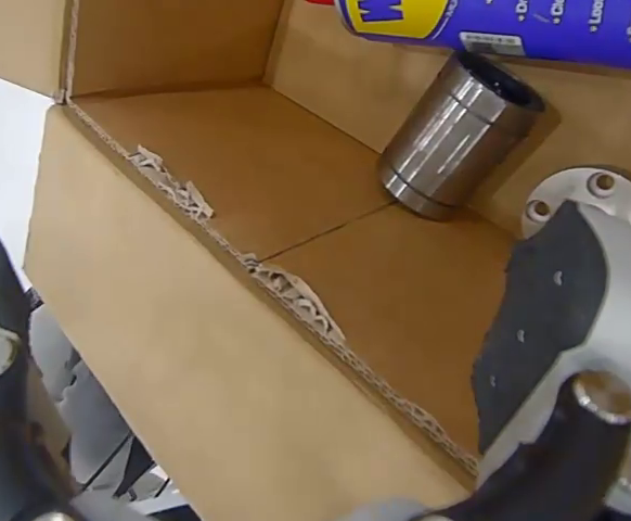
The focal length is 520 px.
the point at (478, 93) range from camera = 24 centimeters
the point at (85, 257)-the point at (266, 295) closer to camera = the point at (266, 295)
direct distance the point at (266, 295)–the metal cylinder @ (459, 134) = 12 centimeters
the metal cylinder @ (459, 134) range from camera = 25 centimeters
